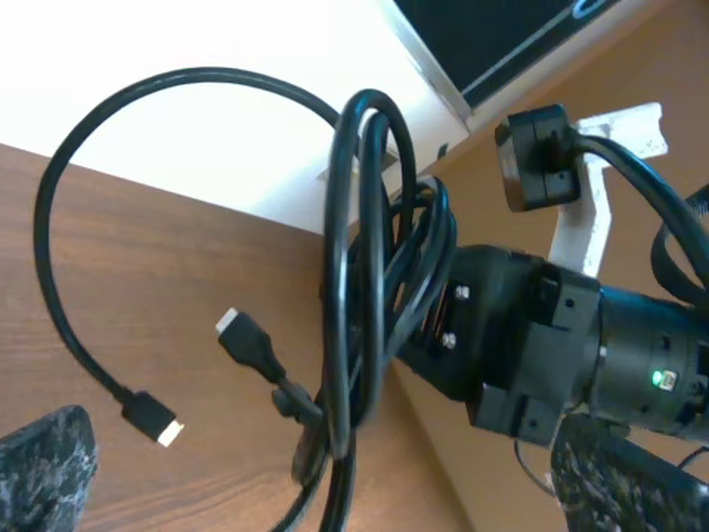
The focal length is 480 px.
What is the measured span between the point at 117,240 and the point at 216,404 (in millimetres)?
224

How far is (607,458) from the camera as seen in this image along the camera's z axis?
82mm

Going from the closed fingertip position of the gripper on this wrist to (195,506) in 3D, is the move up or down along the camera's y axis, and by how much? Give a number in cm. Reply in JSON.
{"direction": "down", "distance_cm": 19.5}

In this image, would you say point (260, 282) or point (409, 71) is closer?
point (409, 71)

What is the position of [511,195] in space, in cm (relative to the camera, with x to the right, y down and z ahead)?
(6.9, -3.1, 21.4)

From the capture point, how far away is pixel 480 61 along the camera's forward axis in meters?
0.88

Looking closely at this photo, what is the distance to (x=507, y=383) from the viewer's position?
182 mm

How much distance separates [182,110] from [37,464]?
0.56m

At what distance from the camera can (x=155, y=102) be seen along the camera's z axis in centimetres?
53.8

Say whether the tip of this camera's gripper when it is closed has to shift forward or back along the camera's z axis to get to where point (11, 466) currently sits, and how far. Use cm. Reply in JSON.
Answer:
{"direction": "back", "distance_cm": 2.8}

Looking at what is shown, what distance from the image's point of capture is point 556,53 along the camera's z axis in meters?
0.89

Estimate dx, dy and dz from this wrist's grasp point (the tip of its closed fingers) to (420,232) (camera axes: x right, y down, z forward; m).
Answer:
(0.028, -0.046, 0.075)

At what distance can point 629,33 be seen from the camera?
0.83 m

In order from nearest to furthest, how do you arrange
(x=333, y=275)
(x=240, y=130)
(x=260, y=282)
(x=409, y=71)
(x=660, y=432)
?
(x=333, y=275)
(x=660, y=432)
(x=240, y=130)
(x=409, y=71)
(x=260, y=282)

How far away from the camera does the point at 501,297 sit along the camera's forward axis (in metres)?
0.20

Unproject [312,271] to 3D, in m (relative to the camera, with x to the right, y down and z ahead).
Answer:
(-0.081, 0.010, 0.914)

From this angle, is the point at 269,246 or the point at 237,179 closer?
the point at 237,179

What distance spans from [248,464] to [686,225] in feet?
1.63

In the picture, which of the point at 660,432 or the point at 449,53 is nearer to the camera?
the point at 660,432

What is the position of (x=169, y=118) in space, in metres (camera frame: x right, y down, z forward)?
(-0.225, -0.178, 0.569)

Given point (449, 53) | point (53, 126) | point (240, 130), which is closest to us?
point (53, 126)

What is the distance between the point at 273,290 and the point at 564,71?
2.132 ft

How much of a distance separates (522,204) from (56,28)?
1.451 feet

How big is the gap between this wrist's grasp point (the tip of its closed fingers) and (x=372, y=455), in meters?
0.69

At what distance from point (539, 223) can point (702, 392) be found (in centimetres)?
70.5

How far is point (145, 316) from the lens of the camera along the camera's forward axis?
52.4cm

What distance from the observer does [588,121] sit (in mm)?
190
